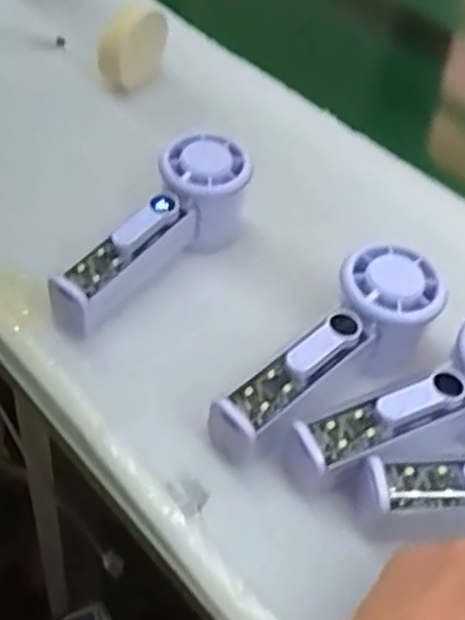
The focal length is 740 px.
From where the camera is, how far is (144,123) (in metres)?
0.73

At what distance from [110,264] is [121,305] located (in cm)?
3.0

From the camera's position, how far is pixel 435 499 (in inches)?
14.13

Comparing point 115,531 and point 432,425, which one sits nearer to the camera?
point 432,425

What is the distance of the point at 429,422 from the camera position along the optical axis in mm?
383

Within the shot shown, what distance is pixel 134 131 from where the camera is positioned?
2.435 ft

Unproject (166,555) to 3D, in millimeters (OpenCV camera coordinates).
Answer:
(-32, 118, 362)

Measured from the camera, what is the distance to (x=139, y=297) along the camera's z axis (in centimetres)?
45.0

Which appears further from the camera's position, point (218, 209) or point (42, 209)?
point (42, 209)

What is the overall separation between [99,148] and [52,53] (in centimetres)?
13.1

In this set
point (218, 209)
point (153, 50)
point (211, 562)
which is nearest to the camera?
point (211, 562)

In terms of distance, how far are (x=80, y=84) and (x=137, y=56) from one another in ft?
0.40

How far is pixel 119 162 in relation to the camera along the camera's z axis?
2.510 feet

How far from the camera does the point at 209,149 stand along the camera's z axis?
18.25 inches

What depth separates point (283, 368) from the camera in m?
0.39

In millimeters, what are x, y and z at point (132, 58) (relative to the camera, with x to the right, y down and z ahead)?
(-78, -196, 566)

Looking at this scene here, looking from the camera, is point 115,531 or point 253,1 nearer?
point 115,531

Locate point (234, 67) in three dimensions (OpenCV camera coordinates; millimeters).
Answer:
(1, -212, 641)

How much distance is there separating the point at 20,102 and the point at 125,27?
0.542ft

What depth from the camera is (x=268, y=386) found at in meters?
0.39

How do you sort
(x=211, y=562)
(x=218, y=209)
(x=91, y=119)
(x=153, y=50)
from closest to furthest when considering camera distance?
1. (x=211, y=562)
2. (x=218, y=209)
3. (x=153, y=50)
4. (x=91, y=119)

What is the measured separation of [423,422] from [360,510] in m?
0.06

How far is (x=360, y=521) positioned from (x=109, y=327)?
0.575 ft
